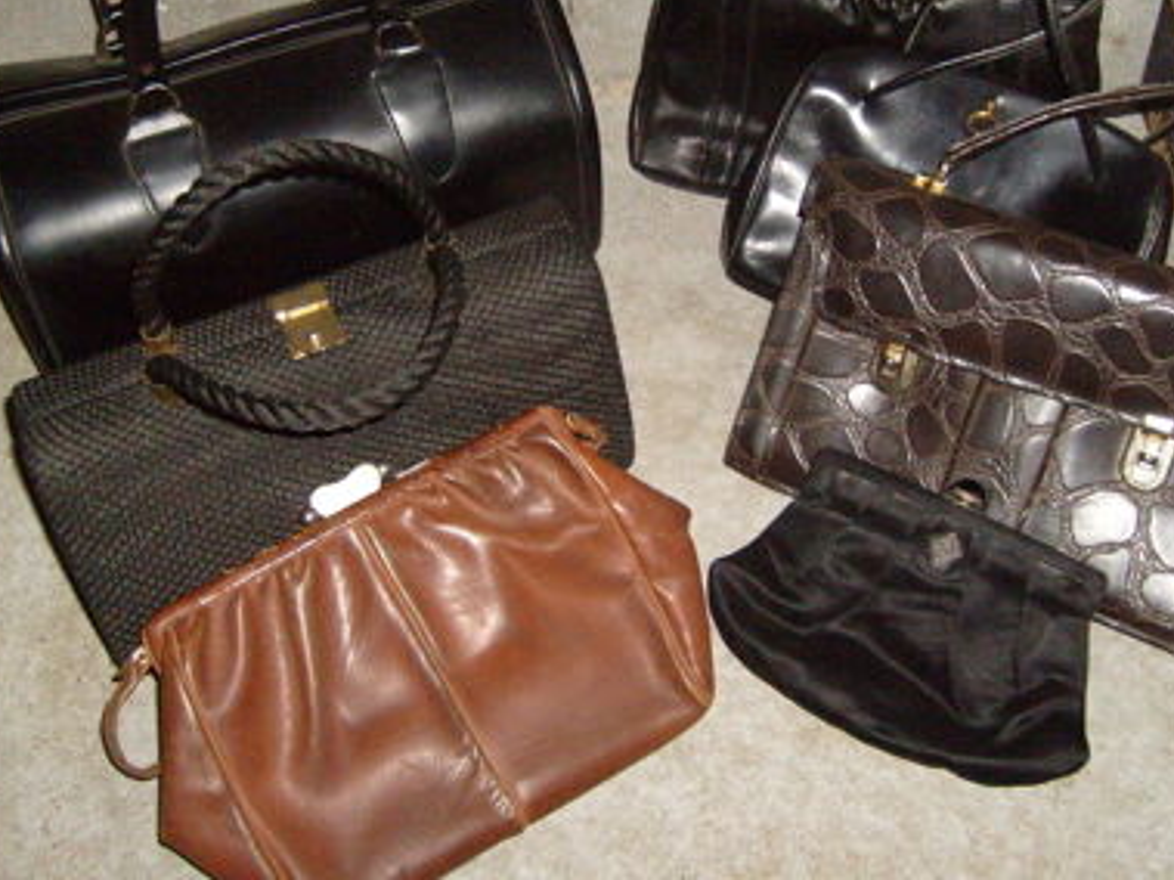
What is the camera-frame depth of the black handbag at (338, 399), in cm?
88.4
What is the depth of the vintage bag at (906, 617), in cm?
83.5
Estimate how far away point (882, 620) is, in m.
0.82
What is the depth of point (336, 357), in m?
0.84
